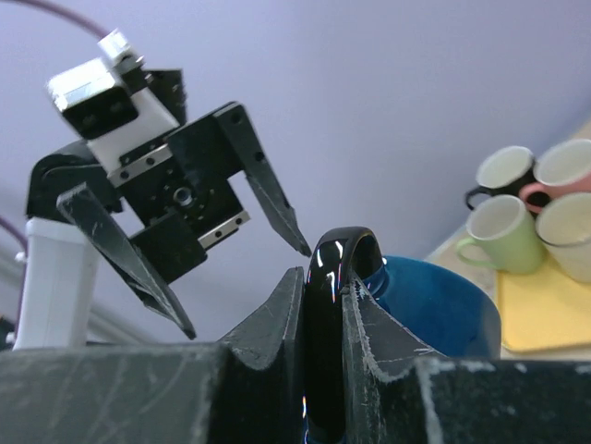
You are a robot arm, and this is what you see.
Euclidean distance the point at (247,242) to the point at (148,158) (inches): 17.8
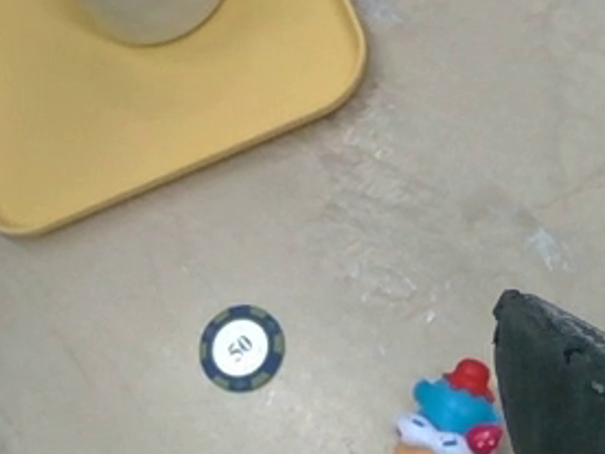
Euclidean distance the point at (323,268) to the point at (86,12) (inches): 8.6
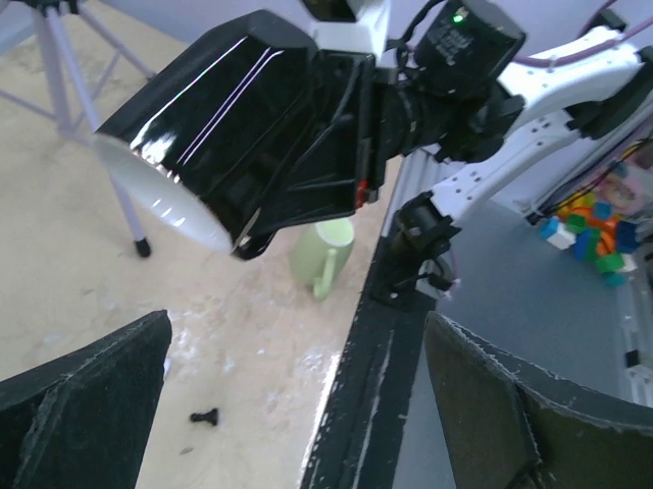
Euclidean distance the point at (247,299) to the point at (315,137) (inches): 16.4
